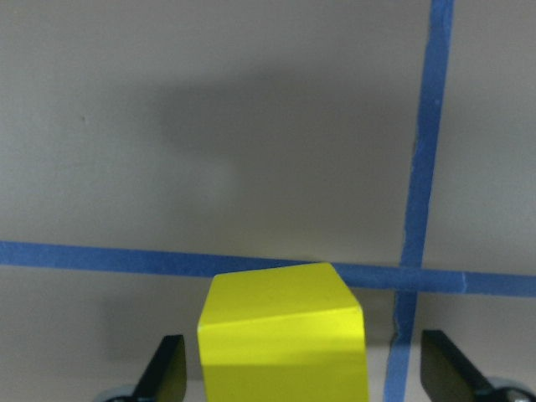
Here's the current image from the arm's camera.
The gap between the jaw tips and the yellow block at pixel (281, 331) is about 5.1 cm.
